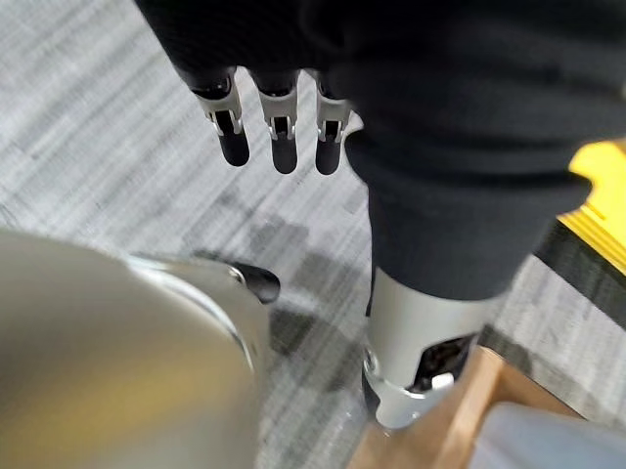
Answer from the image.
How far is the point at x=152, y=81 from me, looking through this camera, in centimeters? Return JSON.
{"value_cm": 58.5}
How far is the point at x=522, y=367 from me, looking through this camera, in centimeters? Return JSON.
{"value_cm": 59.5}
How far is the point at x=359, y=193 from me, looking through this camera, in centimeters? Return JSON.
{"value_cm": 61.3}
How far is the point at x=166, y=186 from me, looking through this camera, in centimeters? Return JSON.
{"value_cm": 54.9}
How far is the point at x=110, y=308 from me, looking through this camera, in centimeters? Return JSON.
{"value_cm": 12.2}
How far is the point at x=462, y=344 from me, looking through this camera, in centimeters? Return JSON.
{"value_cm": 10.0}
